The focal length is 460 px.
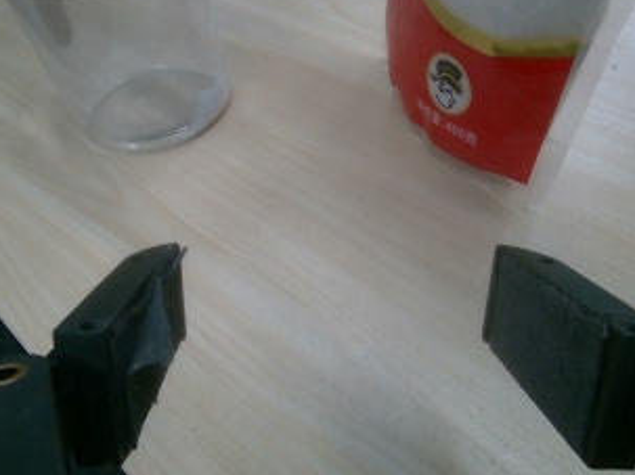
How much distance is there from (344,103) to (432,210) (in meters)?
0.08

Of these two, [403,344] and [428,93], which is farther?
[428,93]

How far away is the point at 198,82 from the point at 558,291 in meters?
0.18

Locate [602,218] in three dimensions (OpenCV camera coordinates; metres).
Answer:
(0.107, -0.007, 0.176)

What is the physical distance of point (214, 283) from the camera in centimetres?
16.9

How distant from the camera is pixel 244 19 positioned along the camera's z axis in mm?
296

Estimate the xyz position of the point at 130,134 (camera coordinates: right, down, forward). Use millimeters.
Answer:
(-87, -48, 208)

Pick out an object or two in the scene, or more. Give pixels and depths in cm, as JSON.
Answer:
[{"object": "cup", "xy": [141, 61], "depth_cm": 18.3}, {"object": "bag", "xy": [489, 84], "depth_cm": 15.3}]

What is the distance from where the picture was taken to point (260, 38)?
278mm

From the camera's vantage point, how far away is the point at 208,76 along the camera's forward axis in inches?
8.23

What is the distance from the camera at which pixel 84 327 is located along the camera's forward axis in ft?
0.21

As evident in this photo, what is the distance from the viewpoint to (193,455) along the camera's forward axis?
0.432ft

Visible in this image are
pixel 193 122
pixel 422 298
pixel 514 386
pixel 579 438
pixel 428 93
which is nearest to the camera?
pixel 579 438

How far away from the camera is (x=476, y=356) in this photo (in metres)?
0.14

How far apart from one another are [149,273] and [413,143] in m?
0.15

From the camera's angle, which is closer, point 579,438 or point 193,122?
point 579,438

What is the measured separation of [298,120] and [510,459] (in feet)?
0.54

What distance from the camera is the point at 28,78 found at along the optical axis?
0.27 m
